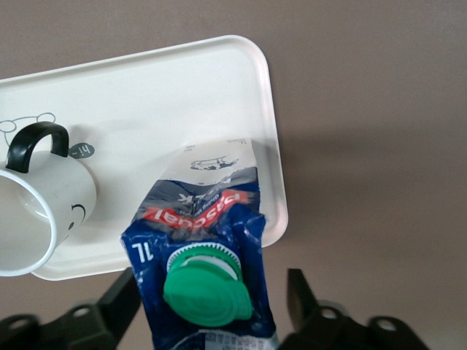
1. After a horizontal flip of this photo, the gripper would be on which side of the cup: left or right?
Left.
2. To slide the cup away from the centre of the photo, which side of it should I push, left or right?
Right.
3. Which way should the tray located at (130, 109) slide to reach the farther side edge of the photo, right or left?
Right.
